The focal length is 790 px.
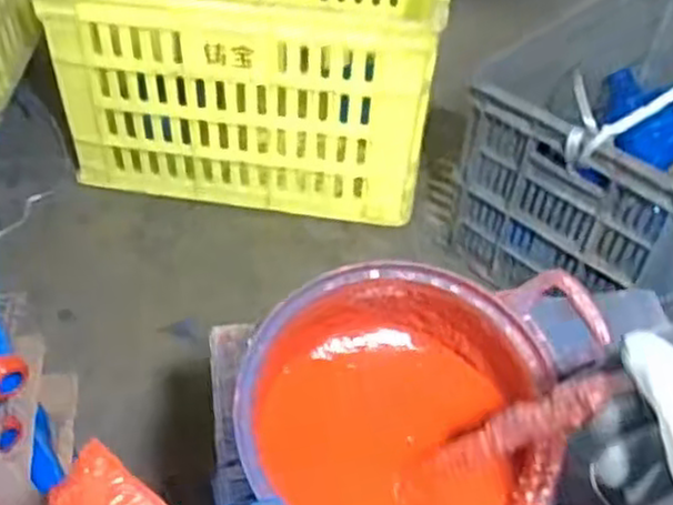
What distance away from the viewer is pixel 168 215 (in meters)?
1.147

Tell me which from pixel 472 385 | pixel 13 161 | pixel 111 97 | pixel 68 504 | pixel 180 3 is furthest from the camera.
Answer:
pixel 13 161

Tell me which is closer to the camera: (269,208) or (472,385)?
(472,385)

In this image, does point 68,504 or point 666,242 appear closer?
point 68,504

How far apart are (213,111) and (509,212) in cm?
40.8

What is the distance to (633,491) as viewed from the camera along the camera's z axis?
0.398 meters

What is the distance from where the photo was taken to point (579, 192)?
3.035ft

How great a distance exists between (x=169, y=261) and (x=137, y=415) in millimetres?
252

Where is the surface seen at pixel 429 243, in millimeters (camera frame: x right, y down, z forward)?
(124, -10, 1112)

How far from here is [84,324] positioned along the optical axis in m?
0.984

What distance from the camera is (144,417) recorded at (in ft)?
2.863

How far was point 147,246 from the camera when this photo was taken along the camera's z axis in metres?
1.079

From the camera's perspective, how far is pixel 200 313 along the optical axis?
1.001 m

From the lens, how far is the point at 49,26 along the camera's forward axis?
3.371 ft

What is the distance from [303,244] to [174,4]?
0.355 m

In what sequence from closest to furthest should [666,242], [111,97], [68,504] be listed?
[68,504] < [666,242] < [111,97]

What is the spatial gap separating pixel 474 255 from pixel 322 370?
560mm

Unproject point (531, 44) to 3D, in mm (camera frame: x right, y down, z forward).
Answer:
(232, -248, 1022)

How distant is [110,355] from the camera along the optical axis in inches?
36.88

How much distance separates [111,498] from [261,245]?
2.586ft

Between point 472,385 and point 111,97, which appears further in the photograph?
point 111,97

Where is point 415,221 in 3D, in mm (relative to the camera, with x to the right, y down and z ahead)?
(111, -42, 1166)

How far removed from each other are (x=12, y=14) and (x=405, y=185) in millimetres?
610
